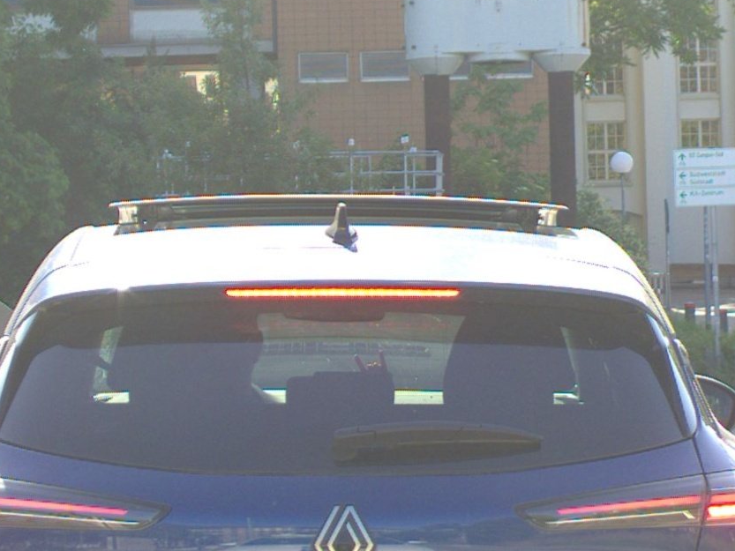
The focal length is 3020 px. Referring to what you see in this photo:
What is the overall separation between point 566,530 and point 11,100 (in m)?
48.8

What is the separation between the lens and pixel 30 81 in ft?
175

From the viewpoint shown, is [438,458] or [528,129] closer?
[438,458]

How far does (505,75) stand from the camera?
67165mm

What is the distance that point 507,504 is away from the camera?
16.1 feet

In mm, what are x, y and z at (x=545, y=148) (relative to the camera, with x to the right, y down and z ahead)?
(3941, -2792, 66642)

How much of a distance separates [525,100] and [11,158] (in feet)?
55.0

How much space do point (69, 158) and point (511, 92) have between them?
52.9 ft

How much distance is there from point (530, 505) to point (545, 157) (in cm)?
5949

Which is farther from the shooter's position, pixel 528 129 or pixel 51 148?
pixel 528 129

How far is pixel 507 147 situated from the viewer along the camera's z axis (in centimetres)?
6388

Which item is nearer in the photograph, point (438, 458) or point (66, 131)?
point (438, 458)

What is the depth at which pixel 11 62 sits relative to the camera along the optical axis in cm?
5353

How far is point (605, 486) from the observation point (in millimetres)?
5037

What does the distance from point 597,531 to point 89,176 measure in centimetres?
4935

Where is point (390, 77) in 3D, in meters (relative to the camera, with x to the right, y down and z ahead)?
(0.61, -5.18, 79.52)

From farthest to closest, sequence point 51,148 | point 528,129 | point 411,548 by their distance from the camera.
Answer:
point 528,129
point 51,148
point 411,548

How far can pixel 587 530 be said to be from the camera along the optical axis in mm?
4936

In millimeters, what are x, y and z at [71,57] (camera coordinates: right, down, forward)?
(-6286, -4595, 64325)

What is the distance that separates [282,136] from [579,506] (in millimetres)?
37430

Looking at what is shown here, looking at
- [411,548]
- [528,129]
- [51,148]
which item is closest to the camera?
[411,548]

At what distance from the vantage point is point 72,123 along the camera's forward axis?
61424mm

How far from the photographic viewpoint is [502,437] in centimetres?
489
